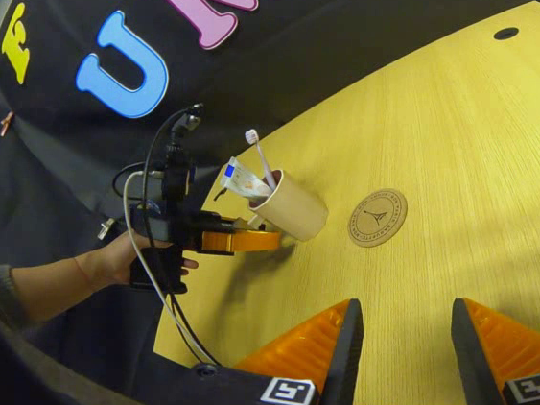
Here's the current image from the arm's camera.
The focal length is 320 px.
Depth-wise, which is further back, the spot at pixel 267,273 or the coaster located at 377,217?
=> the spot at pixel 267,273
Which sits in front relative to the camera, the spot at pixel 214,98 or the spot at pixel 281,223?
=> the spot at pixel 281,223
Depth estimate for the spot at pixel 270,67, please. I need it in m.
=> 0.704 metres
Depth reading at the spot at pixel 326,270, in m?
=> 0.388 metres
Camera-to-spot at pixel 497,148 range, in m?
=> 0.270 metres
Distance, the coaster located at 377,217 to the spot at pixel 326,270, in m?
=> 0.103 metres
